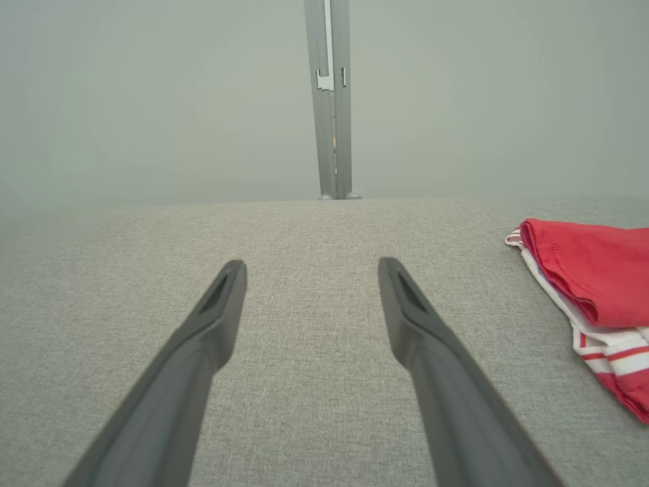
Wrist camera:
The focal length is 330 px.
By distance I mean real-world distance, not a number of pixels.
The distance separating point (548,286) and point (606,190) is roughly 63.9 centimeters.
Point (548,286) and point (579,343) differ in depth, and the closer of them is point (579,343).
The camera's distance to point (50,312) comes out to 28.2 centimeters.
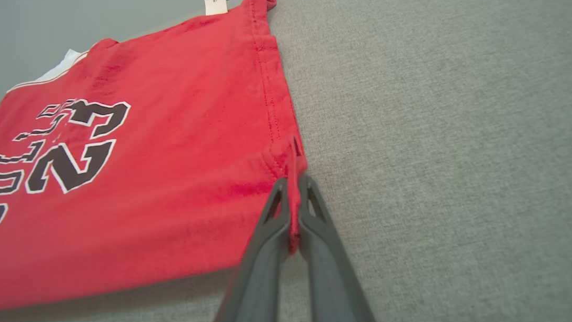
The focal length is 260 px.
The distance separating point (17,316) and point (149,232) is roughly 11.4 centimeters.
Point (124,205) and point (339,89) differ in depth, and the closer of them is point (124,205).
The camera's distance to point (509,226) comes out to 10.9 centimeters.
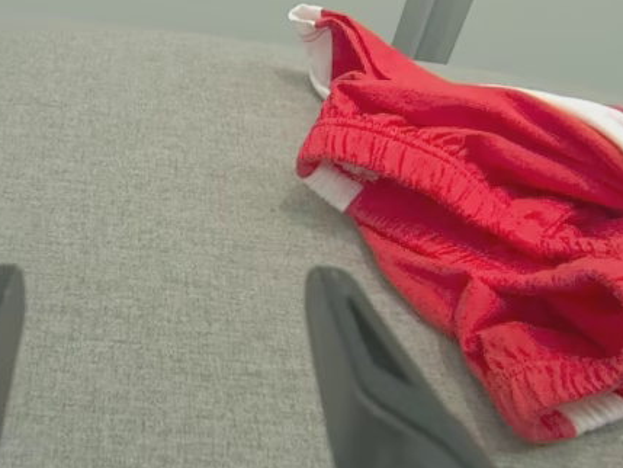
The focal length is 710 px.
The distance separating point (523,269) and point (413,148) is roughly 5.5 centimeters.
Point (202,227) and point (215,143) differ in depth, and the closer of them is point (202,227).
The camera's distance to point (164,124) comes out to 32.2 centimeters.
